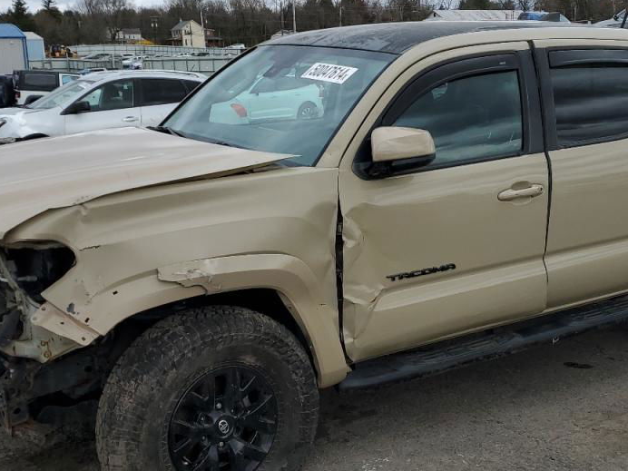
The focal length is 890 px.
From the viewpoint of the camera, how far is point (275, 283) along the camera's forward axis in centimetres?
358

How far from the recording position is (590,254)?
14.9ft

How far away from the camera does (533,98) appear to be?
435cm

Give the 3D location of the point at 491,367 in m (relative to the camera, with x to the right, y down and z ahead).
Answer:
(1.08, 0.80, 5.32)

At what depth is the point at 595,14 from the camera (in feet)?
213

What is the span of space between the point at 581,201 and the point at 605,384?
122cm

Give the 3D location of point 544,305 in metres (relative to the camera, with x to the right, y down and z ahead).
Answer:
(1.16, 0.35, 4.44)

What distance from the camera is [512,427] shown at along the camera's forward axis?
4.40 m

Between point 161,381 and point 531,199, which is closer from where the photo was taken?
point 161,381

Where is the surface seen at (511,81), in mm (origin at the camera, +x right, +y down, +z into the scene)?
(961, -751, 4332)

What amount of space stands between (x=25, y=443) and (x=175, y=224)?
1667mm

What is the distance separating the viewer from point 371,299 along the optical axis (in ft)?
12.7

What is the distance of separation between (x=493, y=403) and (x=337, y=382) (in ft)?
4.02

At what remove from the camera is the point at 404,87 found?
3.98 m

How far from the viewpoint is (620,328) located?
6049 millimetres

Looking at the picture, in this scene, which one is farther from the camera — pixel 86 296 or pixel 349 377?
pixel 349 377

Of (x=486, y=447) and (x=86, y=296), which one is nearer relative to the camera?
(x=86, y=296)

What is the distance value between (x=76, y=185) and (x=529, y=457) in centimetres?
233

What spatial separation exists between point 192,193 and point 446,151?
1251mm

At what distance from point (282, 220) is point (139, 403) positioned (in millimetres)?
897

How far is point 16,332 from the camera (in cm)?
351
